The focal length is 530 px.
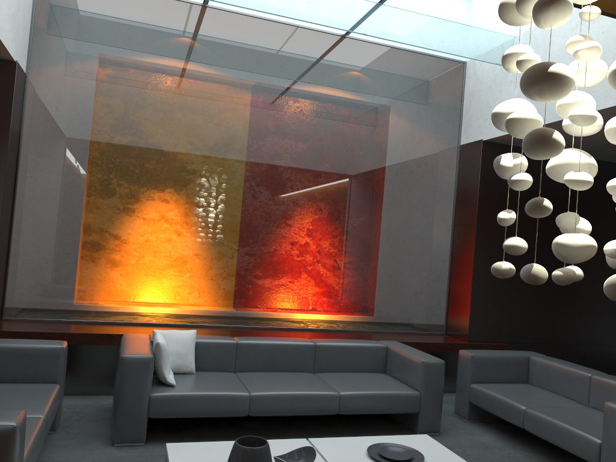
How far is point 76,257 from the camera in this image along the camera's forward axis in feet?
17.7

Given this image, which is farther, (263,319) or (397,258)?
(397,258)

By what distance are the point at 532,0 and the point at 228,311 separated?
15.6ft

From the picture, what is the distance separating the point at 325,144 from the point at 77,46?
2809mm

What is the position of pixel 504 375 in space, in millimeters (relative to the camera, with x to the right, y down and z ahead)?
(1934, 1425, 5254)

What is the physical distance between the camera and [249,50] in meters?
5.97

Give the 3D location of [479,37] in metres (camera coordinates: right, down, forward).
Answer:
(1.88, -2.11, 5.83)

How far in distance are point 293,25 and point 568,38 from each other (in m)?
2.89

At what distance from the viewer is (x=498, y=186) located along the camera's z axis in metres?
6.43

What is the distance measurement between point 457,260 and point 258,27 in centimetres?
364

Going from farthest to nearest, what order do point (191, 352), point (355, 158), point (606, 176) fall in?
point (606, 176) → point (355, 158) → point (191, 352)

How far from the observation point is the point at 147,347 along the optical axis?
165 inches

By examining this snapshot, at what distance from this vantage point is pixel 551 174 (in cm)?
183

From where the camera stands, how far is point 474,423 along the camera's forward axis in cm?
514

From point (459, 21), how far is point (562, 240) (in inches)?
187

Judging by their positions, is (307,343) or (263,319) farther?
(263,319)

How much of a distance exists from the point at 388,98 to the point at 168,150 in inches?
107

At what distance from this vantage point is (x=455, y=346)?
612cm

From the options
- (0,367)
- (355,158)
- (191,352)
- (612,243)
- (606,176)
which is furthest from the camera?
(606,176)

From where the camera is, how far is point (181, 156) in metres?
5.73

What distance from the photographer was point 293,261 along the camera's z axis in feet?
20.1

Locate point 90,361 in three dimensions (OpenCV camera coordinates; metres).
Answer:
(-2.04, 1.23, 5.00)

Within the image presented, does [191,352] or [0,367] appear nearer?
[0,367]
